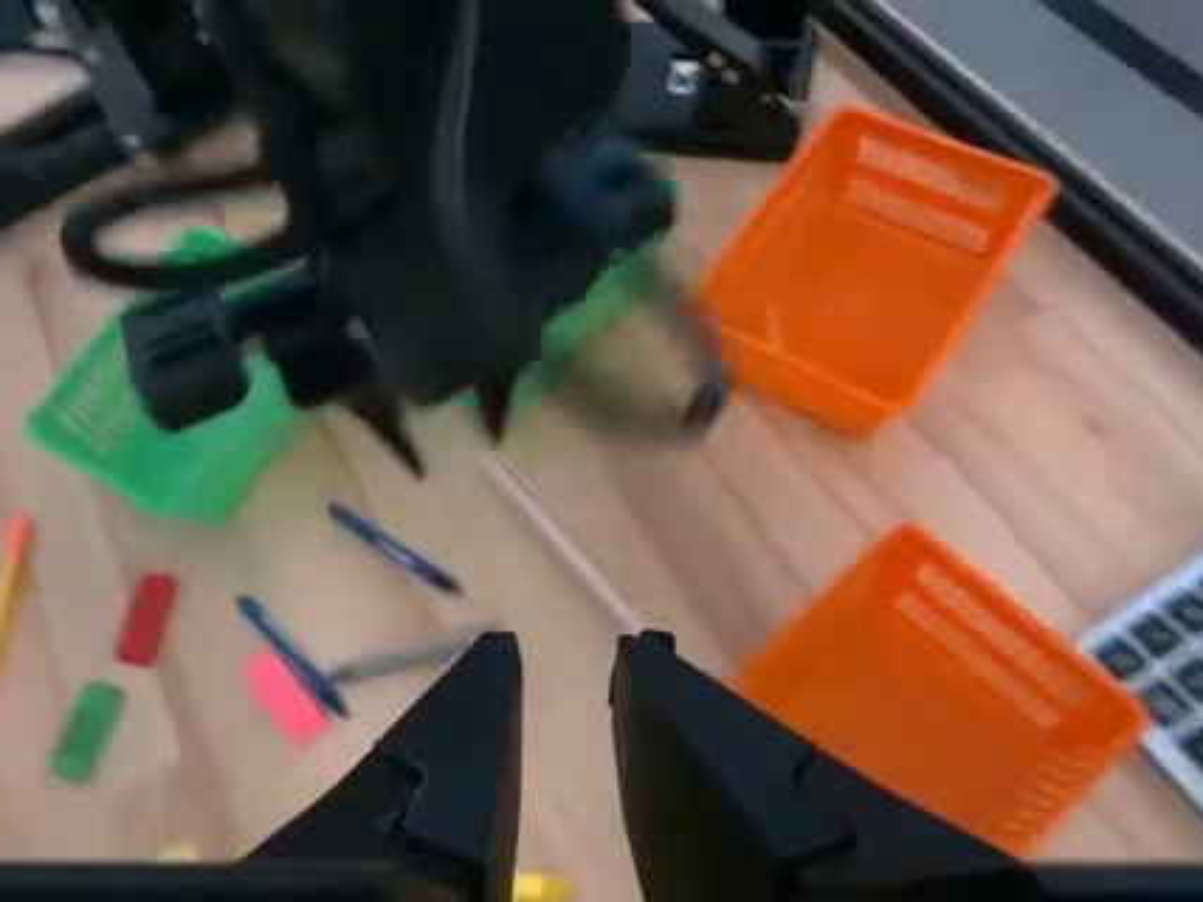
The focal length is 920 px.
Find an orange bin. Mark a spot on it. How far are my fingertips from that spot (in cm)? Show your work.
Where the fingertips would meet: at (578, 671), depth ~ 10.9 cm
Orange bin: at (855, 272), depth ~ 49.1 cm
Ahead = object depth - fingertip depth = 49.1 - 10.9 = 38.2 cm
Right of the fingertips ~ 18.7 cm
Down from the fingertips ~ -15.0 cm
Straight-line distance = sqrt(ahead**2 + right**2 + down**2) = sqrt(38.2**2 + 18.7**2 + (-15.0)**2) = 45.1 cm
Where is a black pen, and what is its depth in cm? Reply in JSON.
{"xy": [356, 522], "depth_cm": 48.1}
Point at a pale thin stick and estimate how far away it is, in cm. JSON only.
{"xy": [500, 469], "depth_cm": 48.2}
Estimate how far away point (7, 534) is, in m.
0.528
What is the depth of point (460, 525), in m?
0.474
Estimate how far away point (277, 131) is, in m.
0.245
